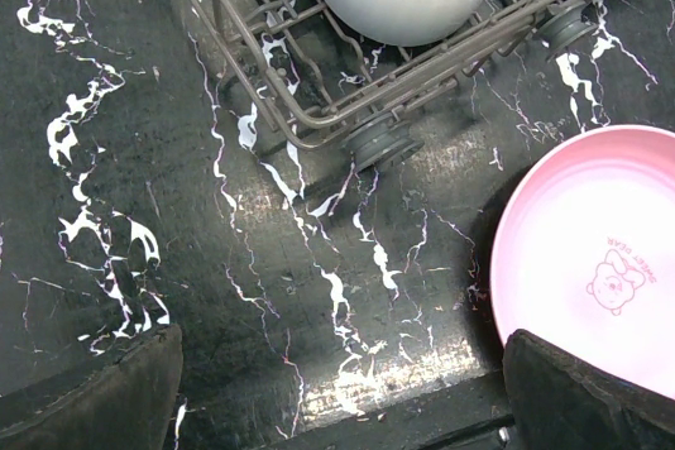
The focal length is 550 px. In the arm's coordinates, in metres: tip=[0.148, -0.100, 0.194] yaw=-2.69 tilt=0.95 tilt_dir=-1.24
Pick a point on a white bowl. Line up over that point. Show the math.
White bowl: pixel (405, 5)
Going straight down, the gripper lands at: (293, 325)
Offset right in the picture ~ 0.056 m
Offset up in the picture ~ 0.178 m
Picture right, in the arm's axes = (cos(yaw), sin(yaw)) = (cos(-2.69), sin(-2.69)) = (-0.900, -0.436)
Picture up, in the arm's axes = (-sin(yaw), cos(yaw)) = (0.436, -0.900)
Move = offset right * picture right + offset up * picture up = 0.056 * (-0.900, -0.436) + 0.178 * (0.436, -0.900) = (0.027, -0.185) m
Target = tip + move = (0.148, -0.100) + (0.027, -0.185) = (0.175, -0.285) m
Distance to move = sqrt(0.027**2 + (-0.185)**2) = 0.187 m
Lined up to begin with (within 0.02 m)? 0.187 >= 0.02, so no
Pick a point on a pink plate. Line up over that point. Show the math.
Pink plate: pixel (636, 264)
Going straight down, the gripper lands at: (293, 325)
Offset right in the picture ~ 0.228 m
Offset up in the picture ~ 0.039 m
Picture right, in the arm's axes = (cos(yaw), sin(yaw)) = (cos(-2.69), sin(-2.69)) = (-0.900, -0.436)
Picture up, in the arm's axes = (-sin(yaw), cos(yaw)) = (0.436, -0.900)
Move = offset right * picture right + offset up * picture up = 0.228 * (-0.900, -0.436) + 0.039 * (0.436, -0.900) = (-0.188, -0.135) m
Target = tip + move = (0.148, -0.100) + (-0.188, -0.135) = (-0.040, -0.235) m
Distance to move = sqrt((-0.188)**2 + (-0.135)**2) = 0.231 m
Lined up to begin with (within 0.02 m)? 0.231 >= 0.02, so no
